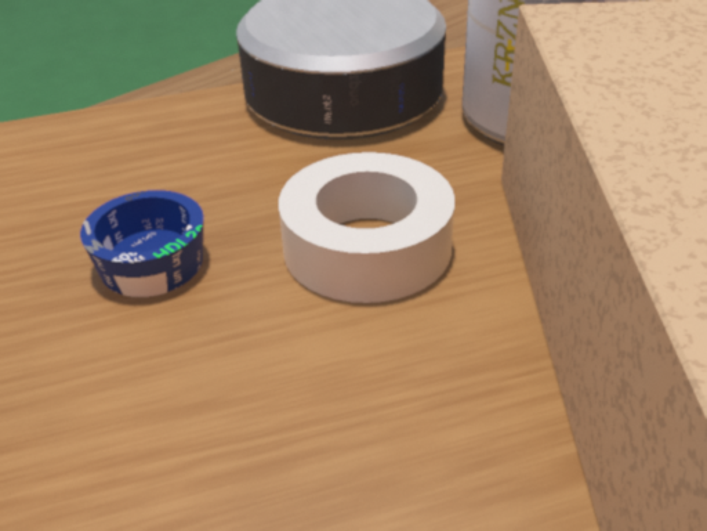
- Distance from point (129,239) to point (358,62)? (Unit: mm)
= 105
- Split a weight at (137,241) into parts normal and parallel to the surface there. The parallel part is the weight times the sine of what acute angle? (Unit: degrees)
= 2
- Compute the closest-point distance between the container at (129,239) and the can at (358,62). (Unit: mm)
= 68
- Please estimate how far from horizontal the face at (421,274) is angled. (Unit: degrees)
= 90
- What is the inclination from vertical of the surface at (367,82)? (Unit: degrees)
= 0
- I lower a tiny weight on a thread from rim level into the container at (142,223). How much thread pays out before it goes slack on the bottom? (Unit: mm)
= 12
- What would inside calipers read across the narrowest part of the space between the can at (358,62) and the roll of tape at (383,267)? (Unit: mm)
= 38
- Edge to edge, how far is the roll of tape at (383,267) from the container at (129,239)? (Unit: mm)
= 24
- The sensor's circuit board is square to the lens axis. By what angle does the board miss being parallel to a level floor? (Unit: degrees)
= 51
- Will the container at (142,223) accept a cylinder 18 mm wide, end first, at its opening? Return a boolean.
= True
